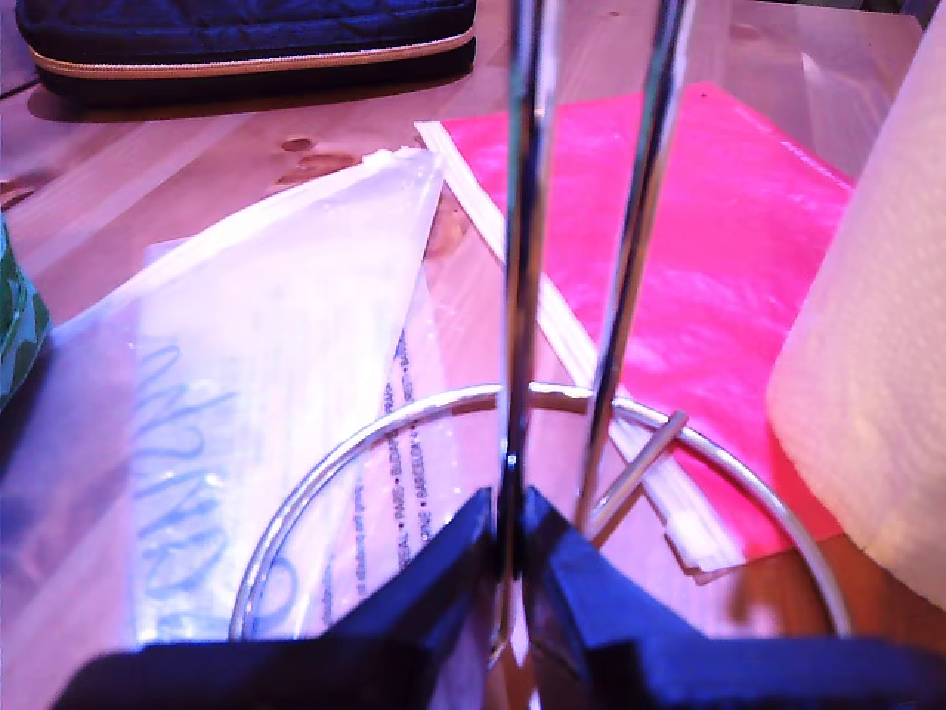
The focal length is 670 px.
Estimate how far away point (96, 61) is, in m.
0.326
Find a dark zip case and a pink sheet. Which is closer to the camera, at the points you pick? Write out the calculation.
Dark zip case: at (253, 36), depth ≈ 34.0 cm
Pink sheet: at (739, 238), depth ≈ 26.5 cm
Compare the depths: 26.5 < 34.0
Closer: pink sheet
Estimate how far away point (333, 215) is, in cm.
27.6
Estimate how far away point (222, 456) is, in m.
0.184
